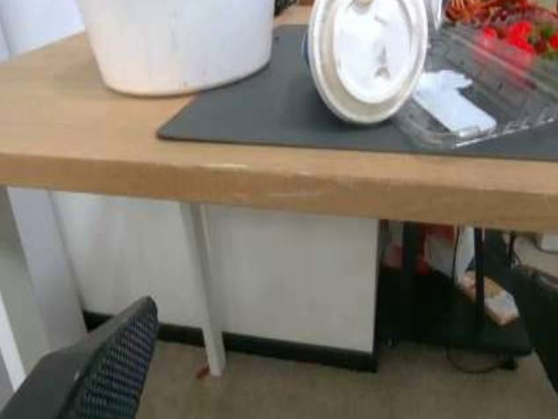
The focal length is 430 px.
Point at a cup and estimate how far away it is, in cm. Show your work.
Pixel: (370, 34)
Edge pixels: (307, 37), (427, 37)
Size in pixels = 427 - 307 = 120 px
Physical size: about 8.8 cm
Depth = focal length * physical size / size in pixels = 430 * 8.8 / 120 = 31.5 cm
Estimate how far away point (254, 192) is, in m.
0.295
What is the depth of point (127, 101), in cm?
42.3
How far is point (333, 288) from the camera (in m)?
1.097
